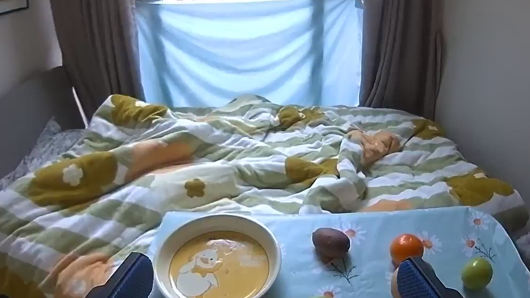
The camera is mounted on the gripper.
Q: Planning a pinch grasp on the brown fruit at (331, 242): how wide is it?
A: 2.4 in
Q: How far does the camera sit from the green-striped quilt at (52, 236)?
A: 25.4 in
